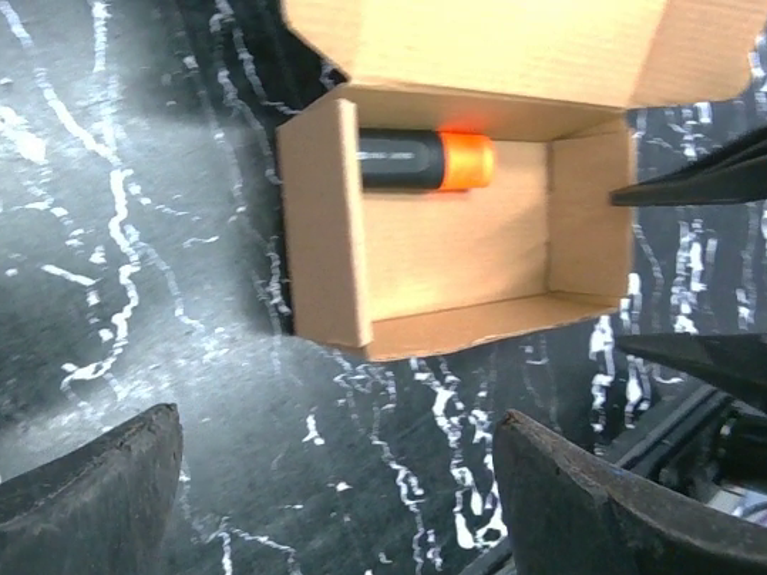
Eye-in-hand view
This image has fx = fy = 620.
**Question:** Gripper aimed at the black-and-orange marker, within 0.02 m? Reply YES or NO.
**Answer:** NO

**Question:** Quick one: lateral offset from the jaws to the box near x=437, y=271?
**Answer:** Roughly 0.050 m right for the box.

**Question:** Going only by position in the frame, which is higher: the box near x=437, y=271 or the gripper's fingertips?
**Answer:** The box near x=437, y=271 is higher in the frame.

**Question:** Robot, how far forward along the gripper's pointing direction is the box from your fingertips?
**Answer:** That'd be 0.152 m.

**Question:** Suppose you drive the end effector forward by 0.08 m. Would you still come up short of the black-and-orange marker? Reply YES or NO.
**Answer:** YES

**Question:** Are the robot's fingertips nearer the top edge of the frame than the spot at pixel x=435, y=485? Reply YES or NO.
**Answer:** YES.

